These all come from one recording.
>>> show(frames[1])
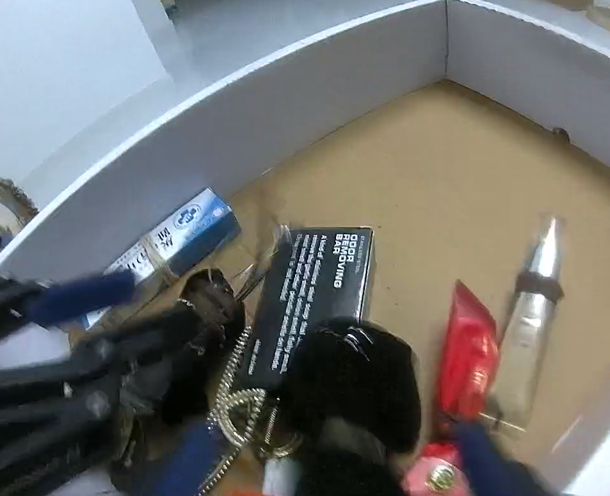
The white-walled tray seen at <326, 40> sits 27 cm from the camera.
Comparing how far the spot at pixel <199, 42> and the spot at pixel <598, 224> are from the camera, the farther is the spot at pixel <199, 42>.
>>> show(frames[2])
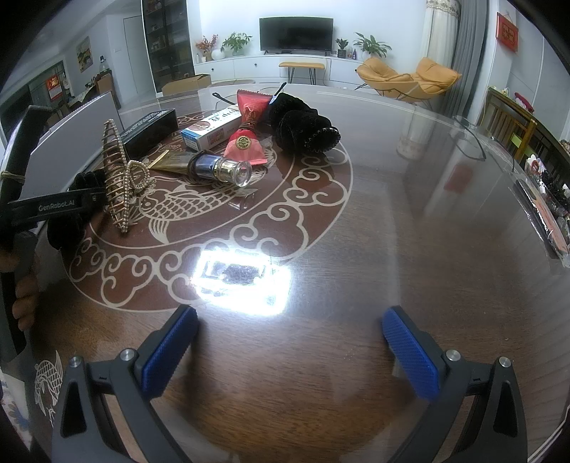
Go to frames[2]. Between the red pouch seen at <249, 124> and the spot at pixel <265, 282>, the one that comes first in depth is the spot at pixel <265, 282>.
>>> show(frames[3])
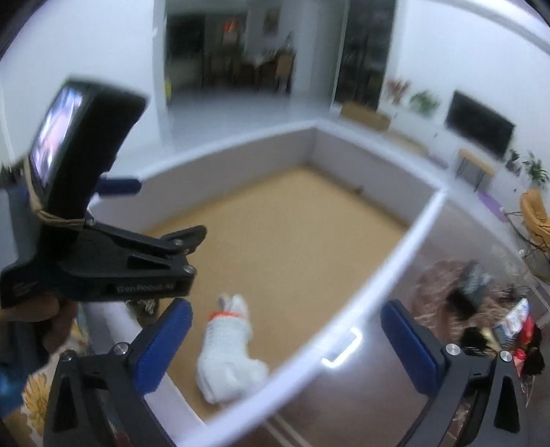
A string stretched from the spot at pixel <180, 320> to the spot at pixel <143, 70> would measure 229 cm.
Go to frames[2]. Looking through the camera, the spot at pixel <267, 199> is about 17 cm away.
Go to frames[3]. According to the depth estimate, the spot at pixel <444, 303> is 26 cm from the camera.
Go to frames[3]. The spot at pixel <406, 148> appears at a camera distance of 220 cm.
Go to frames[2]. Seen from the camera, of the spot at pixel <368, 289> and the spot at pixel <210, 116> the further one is the spot at pixel <210, 116>.
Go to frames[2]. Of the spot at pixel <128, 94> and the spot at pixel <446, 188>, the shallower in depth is the spot at pixel <446, 188>.
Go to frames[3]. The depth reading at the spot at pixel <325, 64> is 323 cm.
